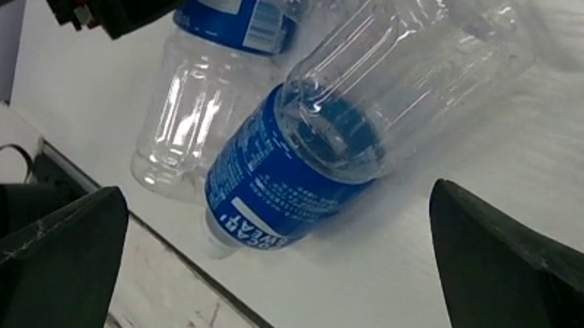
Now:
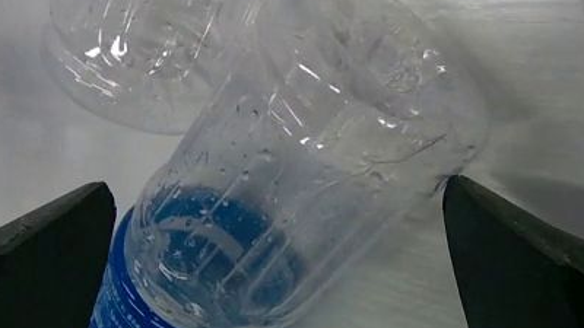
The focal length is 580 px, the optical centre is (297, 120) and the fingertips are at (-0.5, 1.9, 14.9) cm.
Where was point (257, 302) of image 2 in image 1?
[358, 148]
